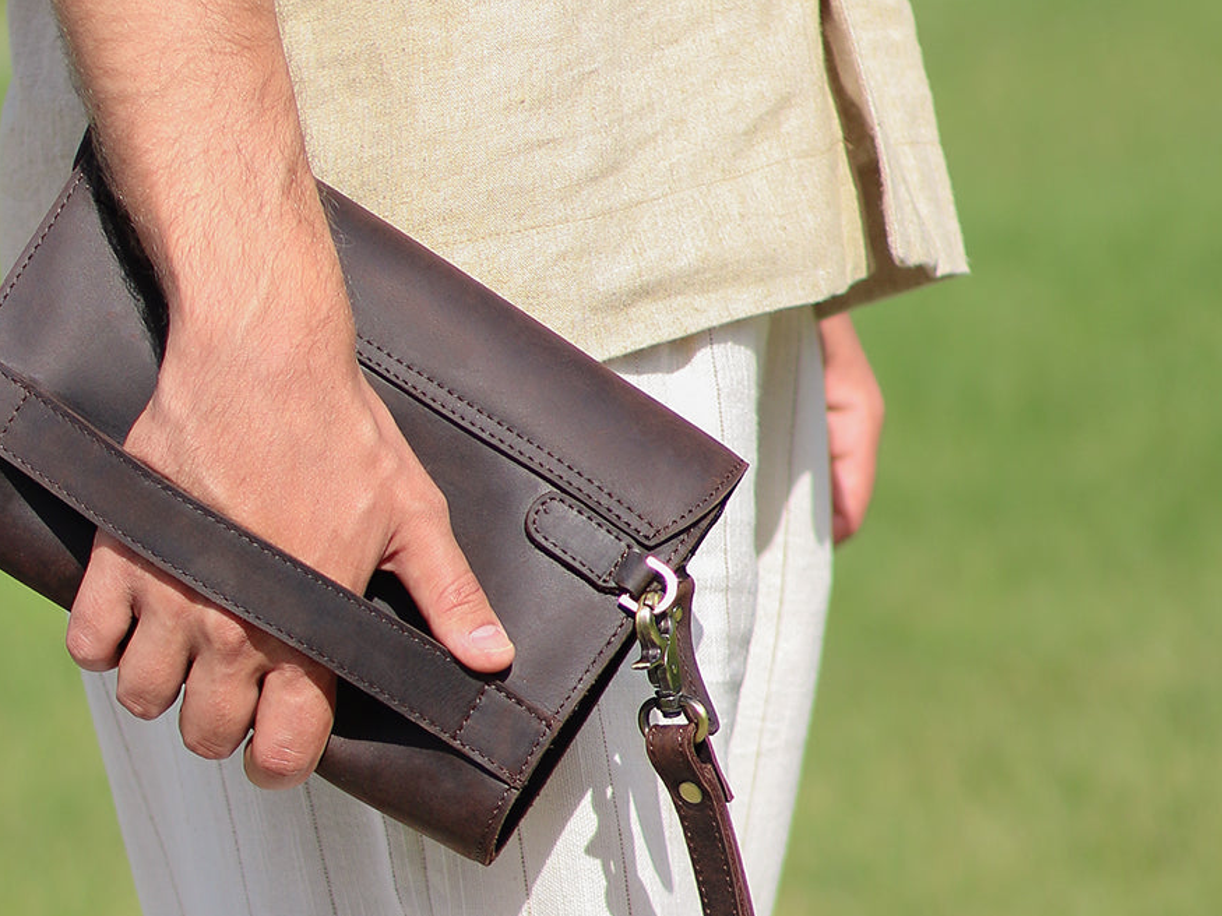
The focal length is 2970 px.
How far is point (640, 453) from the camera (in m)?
1.022
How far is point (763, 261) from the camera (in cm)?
107.1
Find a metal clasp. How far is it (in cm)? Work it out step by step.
Pixel: (664, 648)
Opposite edges: (645, 555), (694, 744)
Apparent size = sqrt((694 - 645)^2 + (744 - 555)^2) = 195 px
Real size ≈ 6.7 cm
Depth = focal length * real size / apparent size = 2970 * 6.7 / 195 = 102.0 cm
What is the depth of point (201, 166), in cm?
97.9
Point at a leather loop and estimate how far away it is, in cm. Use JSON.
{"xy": [240, 567], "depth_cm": 98.2}
